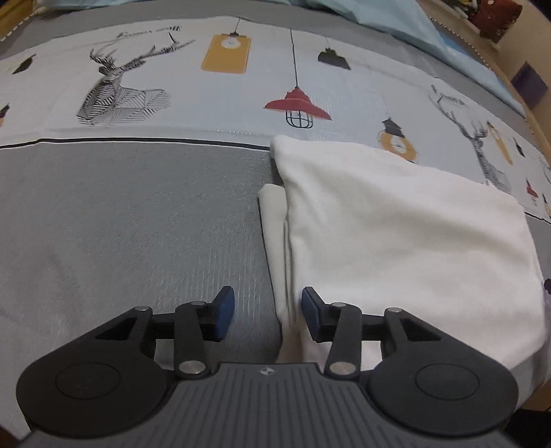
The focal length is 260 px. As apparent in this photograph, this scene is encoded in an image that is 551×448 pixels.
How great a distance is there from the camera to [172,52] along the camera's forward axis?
0.932 feet

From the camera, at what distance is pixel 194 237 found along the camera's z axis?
0.199 m

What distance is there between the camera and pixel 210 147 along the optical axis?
0.233m

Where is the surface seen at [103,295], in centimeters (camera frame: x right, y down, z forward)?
(-13.2, 5.2, 16.8)

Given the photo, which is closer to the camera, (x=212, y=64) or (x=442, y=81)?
(x=212, y=64)

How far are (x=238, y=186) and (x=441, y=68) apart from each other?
0.661m

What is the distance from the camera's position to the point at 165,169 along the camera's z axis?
0.217m

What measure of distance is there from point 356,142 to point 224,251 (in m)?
0.194

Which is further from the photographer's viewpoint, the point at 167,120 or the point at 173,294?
the point at 167,120

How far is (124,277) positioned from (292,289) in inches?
5.18

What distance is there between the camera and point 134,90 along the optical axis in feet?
0.809

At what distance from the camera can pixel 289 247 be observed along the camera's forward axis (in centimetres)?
19.8

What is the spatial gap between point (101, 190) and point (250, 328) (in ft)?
0.589

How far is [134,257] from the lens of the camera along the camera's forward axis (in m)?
0.184

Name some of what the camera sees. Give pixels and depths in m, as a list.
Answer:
- white garment (396, 221): 0.185 m
- grey bedcover (137, 221): 0.195 m

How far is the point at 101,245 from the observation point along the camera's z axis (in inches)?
7.14

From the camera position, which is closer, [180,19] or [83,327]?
[83,327]

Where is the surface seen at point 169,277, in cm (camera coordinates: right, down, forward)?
(-7.7, 3.6, 18.4)
